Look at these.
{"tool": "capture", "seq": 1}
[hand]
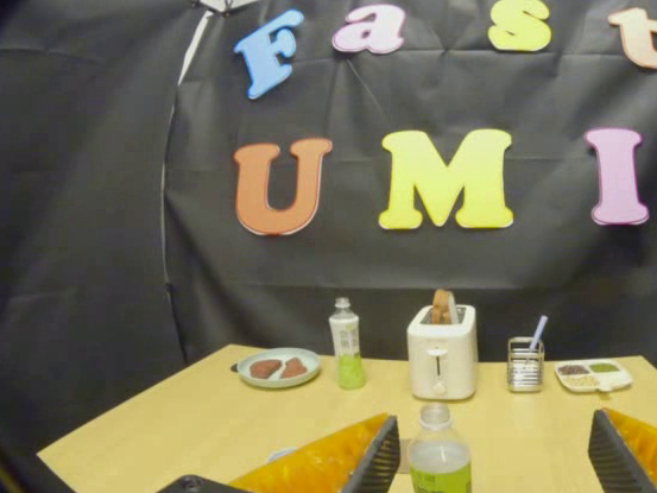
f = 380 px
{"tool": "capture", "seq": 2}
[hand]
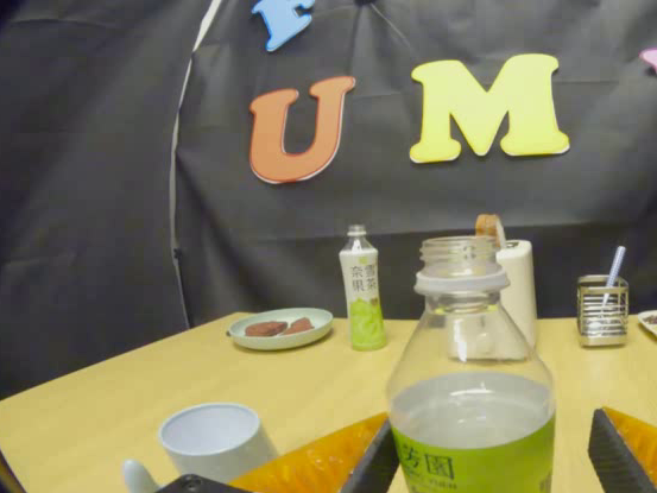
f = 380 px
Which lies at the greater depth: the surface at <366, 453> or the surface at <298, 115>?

The surface at <298, 115>

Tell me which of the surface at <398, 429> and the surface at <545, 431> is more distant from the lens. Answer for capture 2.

The surface at <398, 429>

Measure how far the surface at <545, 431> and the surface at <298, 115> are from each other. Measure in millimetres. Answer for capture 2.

Approx. 1011 mm

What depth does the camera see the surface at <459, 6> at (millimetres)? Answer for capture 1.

Approx. 959 mm

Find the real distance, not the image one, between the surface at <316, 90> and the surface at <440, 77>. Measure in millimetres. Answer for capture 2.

Approx. 331 mm

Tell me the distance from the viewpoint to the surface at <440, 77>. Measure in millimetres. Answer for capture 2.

Approx. 807 mm

